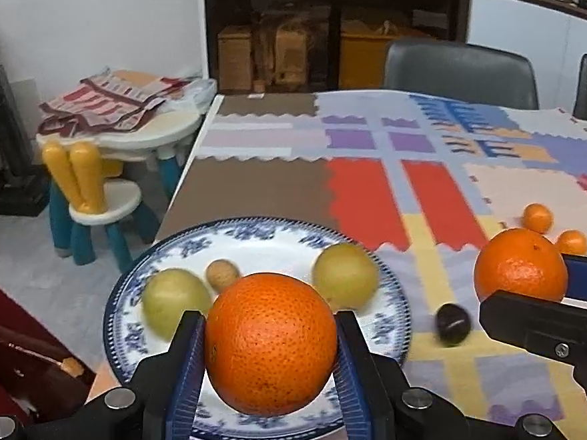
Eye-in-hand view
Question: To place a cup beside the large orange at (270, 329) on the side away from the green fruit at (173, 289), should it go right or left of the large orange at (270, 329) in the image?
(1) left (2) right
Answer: (2) right

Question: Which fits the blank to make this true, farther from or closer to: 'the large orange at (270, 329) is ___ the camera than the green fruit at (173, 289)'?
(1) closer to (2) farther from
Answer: (1) closer to

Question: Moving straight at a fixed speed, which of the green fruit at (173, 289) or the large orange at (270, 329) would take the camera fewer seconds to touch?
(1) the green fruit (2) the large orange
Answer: (2) the large orange

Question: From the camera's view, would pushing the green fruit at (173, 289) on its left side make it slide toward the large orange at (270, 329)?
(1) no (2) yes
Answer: (2) yes

